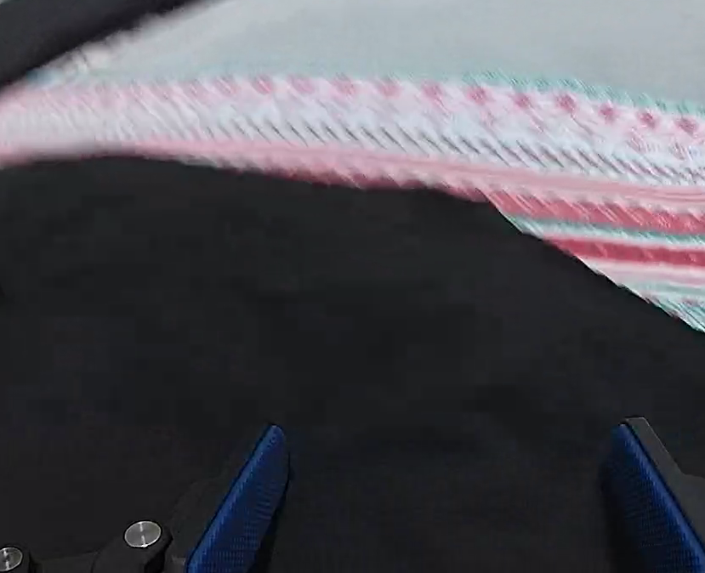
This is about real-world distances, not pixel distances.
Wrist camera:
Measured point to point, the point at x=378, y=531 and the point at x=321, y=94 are 26.6 centimeters apart.
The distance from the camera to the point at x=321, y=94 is 31.3 centimeters.
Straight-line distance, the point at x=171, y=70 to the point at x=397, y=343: 33.4 centimeters.
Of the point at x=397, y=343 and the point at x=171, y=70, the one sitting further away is the point at x=171, y=70.
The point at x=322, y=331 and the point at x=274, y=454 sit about 5.6 centimeters from each other.
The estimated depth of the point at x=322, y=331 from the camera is 16.6 centimeters.
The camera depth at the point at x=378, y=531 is 11.7 centimeters.
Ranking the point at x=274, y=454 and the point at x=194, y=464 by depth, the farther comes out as the point at x=194, y=464.
